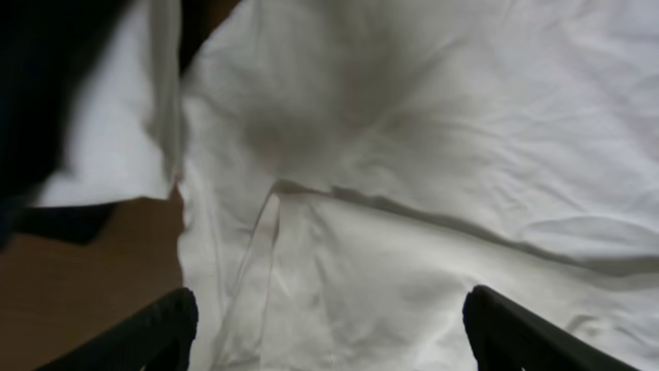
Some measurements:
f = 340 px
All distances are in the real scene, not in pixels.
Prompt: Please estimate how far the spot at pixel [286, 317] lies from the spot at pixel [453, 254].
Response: 10.7 cm

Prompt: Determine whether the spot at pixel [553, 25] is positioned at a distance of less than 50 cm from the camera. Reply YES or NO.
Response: YES

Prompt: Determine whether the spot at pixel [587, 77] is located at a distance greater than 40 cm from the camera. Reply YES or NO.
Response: NO

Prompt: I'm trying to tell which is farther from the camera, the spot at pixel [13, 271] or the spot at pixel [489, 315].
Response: The spot at pixel [13, 271]

